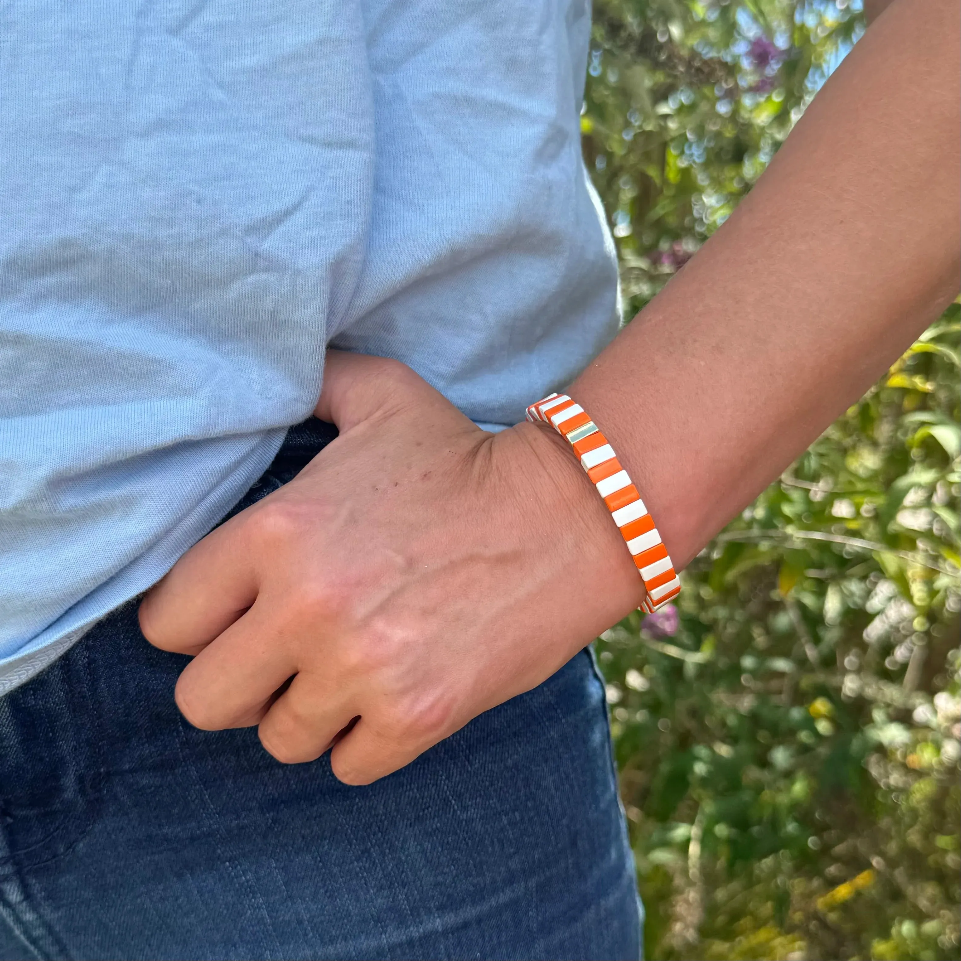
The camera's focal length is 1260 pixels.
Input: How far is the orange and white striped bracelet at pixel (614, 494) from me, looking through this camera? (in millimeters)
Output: 330 mm
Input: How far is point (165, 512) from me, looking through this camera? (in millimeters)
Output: 332 mm
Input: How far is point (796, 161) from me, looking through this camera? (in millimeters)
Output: 341 mm
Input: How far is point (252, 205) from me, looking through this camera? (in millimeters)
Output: 326 mm
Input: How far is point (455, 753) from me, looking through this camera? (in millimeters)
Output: 376 mm
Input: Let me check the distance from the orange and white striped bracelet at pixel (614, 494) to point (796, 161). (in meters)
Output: 0.103 m
